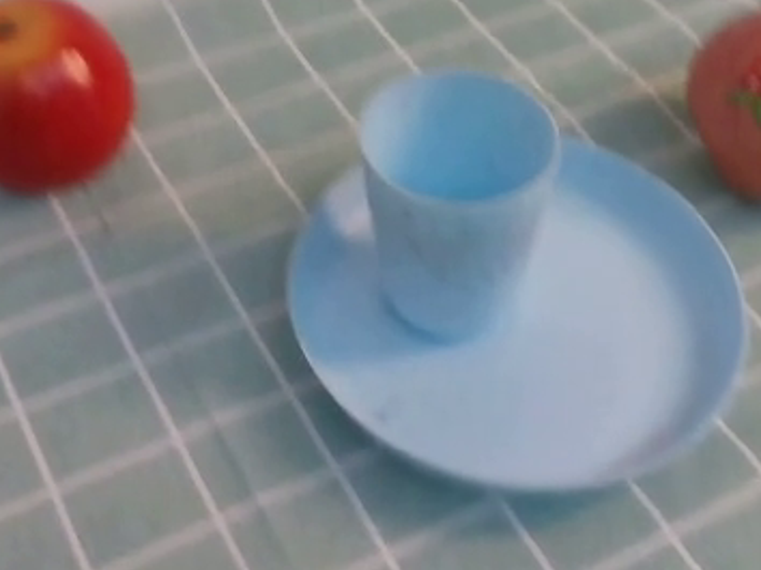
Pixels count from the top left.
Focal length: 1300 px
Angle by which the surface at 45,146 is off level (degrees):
87 deg
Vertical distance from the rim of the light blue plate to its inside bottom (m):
0.013 m
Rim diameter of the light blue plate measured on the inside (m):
0.174 m
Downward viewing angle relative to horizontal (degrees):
50 deg
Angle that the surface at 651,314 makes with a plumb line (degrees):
87 deg
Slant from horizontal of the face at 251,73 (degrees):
0 deg
